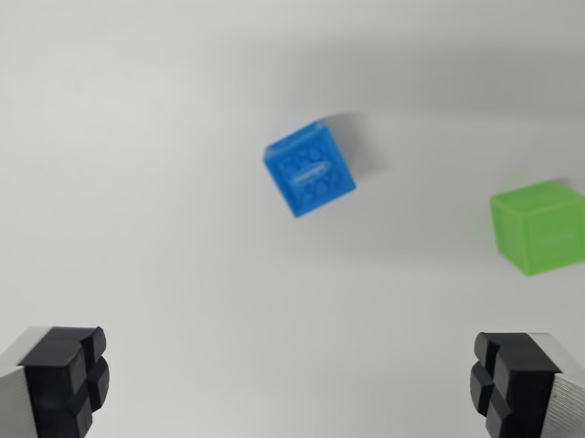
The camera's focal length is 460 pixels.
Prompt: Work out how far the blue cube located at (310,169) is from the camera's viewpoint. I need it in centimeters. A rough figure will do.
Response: It's roughly 35 cm from the lens.

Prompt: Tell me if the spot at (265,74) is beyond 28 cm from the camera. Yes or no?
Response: yes

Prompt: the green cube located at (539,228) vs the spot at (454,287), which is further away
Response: The spot at (454,287) lies farther out.

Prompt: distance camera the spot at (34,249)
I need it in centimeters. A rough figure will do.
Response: Roughly 42 cm from the viewpoint.

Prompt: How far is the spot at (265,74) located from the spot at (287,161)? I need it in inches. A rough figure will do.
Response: 3 in

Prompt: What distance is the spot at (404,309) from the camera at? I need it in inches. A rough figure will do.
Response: Its depth is about 17 in.

